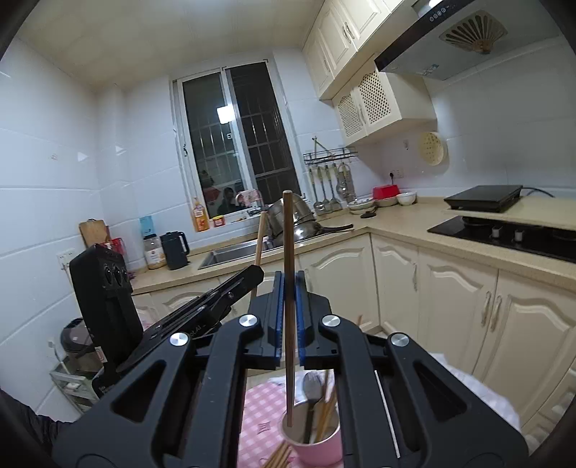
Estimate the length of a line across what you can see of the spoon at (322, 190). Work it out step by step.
Physical span ≈ 36.0 cm
Endpoints: (317, 168), (328, 212)
Span in pixels = √((328 - 317)² + (212 - 168)²) = 45 px
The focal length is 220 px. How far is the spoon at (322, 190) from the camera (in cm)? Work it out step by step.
Distance from the camera = focal length · physical span / span in pixels = 220 · 36.0 / 45 = 176.0 cm
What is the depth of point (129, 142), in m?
1.363
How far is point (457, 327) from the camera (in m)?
0.611
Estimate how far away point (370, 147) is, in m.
1.767
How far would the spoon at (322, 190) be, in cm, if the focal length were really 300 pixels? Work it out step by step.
Distance from the camera = focal length · physical span / span in pixels = 300 · 36.0 / 45 = 240.0 cm
